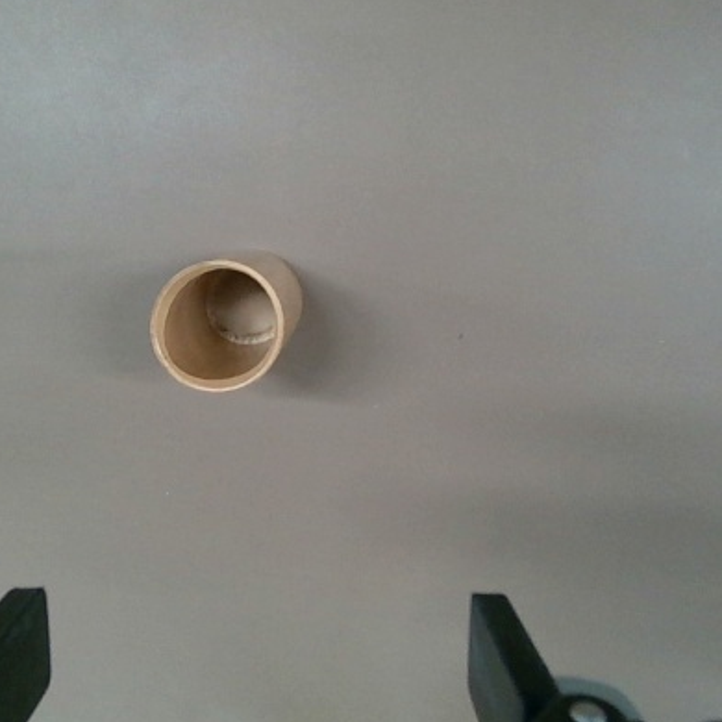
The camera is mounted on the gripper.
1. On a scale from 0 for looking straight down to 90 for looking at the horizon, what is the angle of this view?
12 degrees
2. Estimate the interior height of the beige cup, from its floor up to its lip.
115 mm
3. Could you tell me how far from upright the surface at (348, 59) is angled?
90 degrees
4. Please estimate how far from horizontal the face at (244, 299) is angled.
3 degrees
